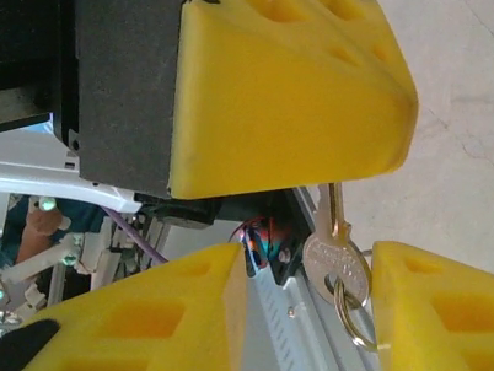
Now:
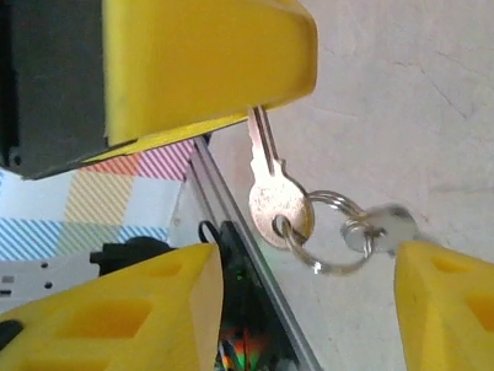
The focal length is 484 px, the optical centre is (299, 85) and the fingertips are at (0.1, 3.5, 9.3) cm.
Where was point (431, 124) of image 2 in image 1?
[461, 41]
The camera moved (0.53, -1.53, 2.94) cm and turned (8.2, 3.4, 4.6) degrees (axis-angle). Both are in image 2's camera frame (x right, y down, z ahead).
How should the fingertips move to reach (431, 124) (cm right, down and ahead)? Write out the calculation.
In image 1: (461, 41)
Lens distortion: small
Corrected for the turn = (461, 41) rotated by (-8.2, -3.4, -4.6) degrees = (428, 99)
Shift in y = 99 - 124 = -25 px
Pixels from centre = 99 - 85 = 14 px
Depth = (focal length · move down - pixels from centre · move ahead) / shift = (484 · (-1.53) - 14 · 2.94) / (-25) = (-740.52 - 41.16) / (-25) = -781.68 / (-25) = 31.3 cm
Right of the camera = (x - centre x) · depth / focal length = (431 - 299) · 31.3 / 484 = 8.5 cm
Down from the camera = (y - centre y) · depth / focal length = (124 - 85) · 31.3 / 484 = 2.5 cm
From the fingertips = (right, down, depth) - fingertips = (8.5, 2.5, 31.3) - (0.1, 3.5, 9.3) = (8.4, -1.0, 22.0) cm
Would closing now pinch that exact spot? no
